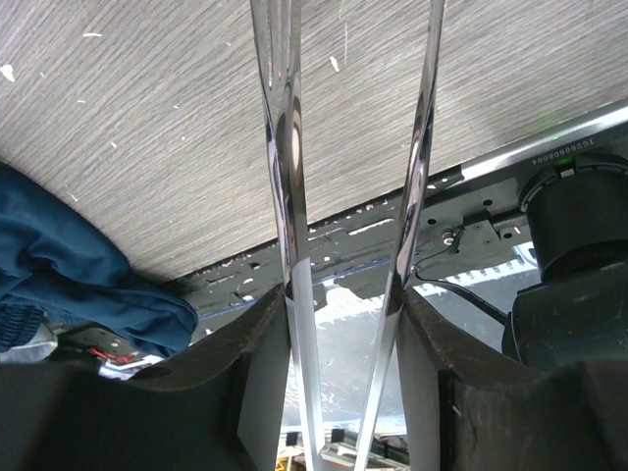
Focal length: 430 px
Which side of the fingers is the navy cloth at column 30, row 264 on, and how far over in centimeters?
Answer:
left by 26.2 centimeters
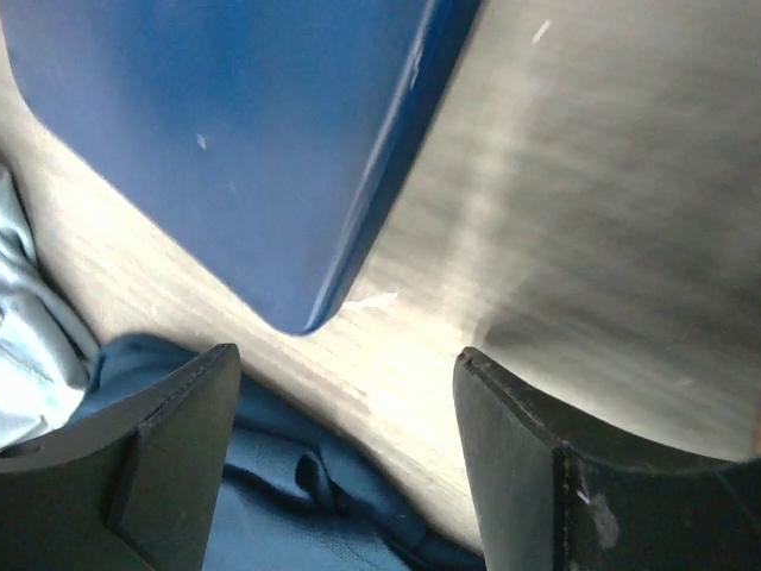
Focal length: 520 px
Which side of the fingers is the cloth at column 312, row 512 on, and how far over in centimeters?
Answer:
left by 1.4 centimeters
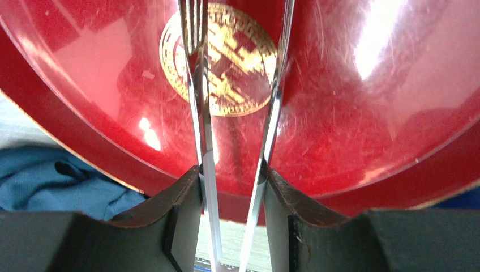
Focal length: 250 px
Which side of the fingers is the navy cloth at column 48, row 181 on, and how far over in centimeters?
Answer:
left by 19.8 centimeters
